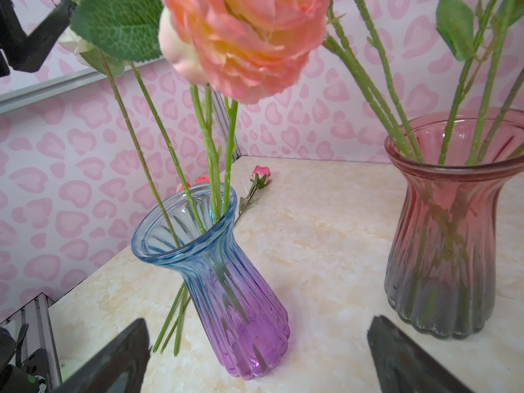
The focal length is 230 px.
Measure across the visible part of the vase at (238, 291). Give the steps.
Real span ≈ 22.6 cm
Endpoints: (166, 199), (286, 352)
Apparent span = √((286 - 166)² + (352 - 199)²) = 194 px
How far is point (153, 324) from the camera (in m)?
0.402
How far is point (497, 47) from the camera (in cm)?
17.4
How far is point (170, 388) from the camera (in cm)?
30.9
